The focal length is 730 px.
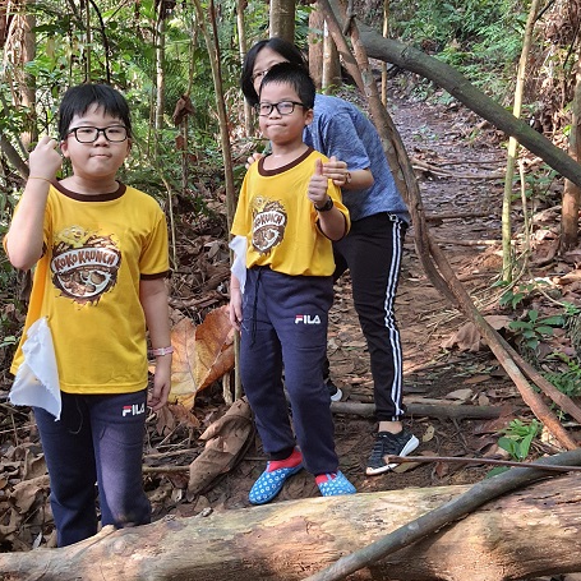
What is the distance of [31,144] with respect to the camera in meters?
4.48

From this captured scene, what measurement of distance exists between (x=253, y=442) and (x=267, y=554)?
4.56ft

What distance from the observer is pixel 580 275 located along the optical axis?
493cm

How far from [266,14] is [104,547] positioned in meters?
8.04

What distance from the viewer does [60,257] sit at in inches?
91.4

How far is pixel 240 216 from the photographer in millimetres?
2997

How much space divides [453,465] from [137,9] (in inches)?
148

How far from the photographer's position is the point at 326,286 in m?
2.86

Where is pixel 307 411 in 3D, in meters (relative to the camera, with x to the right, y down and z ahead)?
(0.06, 0.47, 2.88)

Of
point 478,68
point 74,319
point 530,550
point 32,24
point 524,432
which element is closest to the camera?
point 530,550

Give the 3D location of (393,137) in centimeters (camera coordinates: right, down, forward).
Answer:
(31, -46, 219)

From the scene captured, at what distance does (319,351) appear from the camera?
283 centimetres

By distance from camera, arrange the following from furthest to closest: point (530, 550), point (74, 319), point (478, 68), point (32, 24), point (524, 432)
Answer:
point (478, 68)
point (32, 24)
point (524, 432)
point (74, 319)
point (530, 550)

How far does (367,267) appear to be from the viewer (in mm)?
3200

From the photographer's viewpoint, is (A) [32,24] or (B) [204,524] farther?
(A) [32,24]

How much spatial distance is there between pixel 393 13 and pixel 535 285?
17995mm

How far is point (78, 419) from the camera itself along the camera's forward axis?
2394 millimetres

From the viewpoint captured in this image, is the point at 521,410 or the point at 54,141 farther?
the point at 521,410

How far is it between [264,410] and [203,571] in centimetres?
102

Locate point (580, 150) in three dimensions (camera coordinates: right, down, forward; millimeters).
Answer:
(2009, -980, 5185)

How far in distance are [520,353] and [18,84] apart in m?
3.35

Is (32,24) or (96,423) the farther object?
(32,24)

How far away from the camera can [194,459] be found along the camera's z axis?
11.3 ft
